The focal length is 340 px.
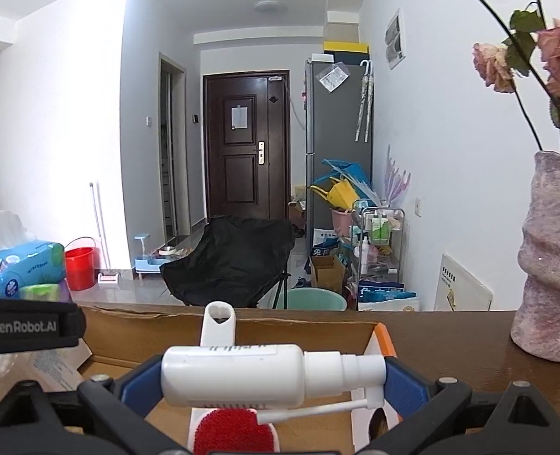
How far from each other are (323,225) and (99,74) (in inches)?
90.37

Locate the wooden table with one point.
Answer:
(502, 388)

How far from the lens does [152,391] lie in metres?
0.10

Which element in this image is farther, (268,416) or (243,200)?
(243,200)

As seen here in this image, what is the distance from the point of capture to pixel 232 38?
3.96m

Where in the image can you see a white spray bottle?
[238, 374]

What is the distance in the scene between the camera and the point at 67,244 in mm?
2576

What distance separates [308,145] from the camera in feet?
9.22

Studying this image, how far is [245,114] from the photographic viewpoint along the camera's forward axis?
4.41 meters

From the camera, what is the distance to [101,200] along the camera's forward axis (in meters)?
2.49

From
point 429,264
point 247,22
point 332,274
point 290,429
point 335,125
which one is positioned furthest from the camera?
point 247,22

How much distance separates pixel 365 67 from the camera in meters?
2.61

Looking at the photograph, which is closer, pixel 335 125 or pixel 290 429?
pixel 290 429

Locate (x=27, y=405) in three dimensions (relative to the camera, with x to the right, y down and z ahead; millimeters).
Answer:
(-67, 43, 61)

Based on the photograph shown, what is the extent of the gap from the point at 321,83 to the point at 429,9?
148.6cm

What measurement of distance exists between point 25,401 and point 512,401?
0.422 ft

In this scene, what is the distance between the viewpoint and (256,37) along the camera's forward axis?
12.930ft

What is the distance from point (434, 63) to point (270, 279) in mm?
1234

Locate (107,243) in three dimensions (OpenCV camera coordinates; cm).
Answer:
(-142.3, 9.7, 256.9)
